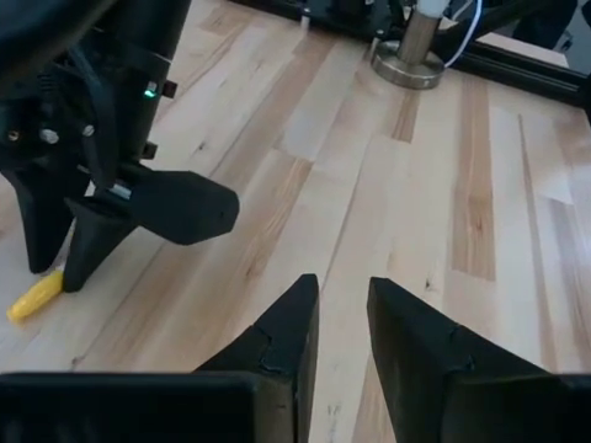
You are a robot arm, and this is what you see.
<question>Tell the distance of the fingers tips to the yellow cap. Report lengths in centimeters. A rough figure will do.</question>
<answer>22 cm.</answer>
